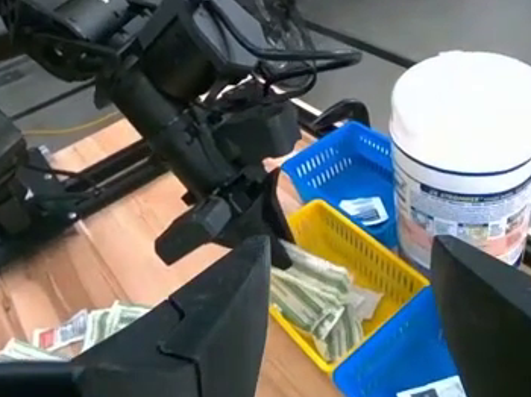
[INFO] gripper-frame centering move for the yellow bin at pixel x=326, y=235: Right by 0.4 cm, down by 18.6 cm.
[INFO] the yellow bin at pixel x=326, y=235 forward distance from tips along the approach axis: 35.3 cm.
